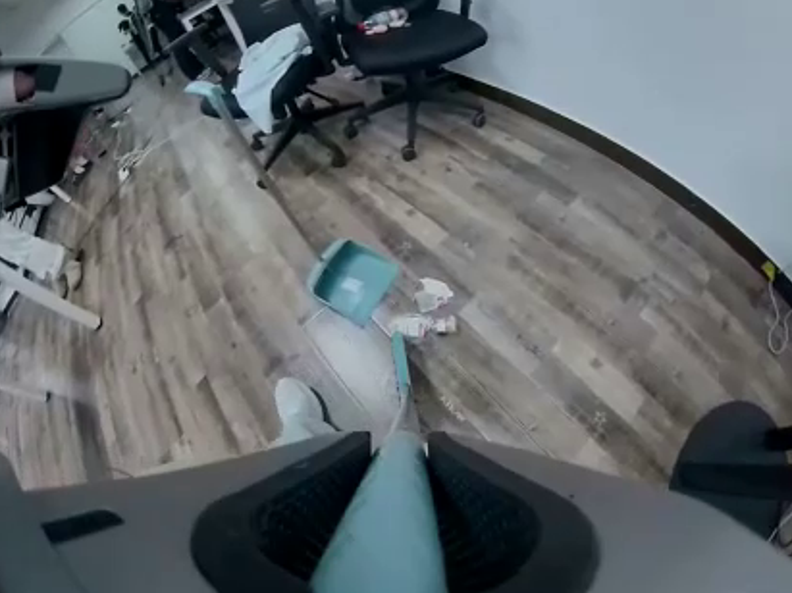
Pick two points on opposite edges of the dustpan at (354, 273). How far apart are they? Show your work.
Actual span ≈ 26.5 cm
Edges: (333, 312), (369, 247)
Span in the image = √((369 - 333)² + (312 - 247)²) = 74 px
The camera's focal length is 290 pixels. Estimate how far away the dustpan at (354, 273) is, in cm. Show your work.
Distance from the camera = focal length × actual span / span in the image = 290 × 26.5 / 74 = 103.9 cm
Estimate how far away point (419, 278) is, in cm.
95.9
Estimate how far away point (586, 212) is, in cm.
96.5
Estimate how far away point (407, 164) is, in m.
1.209
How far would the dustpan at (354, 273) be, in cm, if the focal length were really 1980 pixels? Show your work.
Distance from the camera = focal length × actual span / span in the image = 1980 × 26.5 / 74 = 709.1 cm
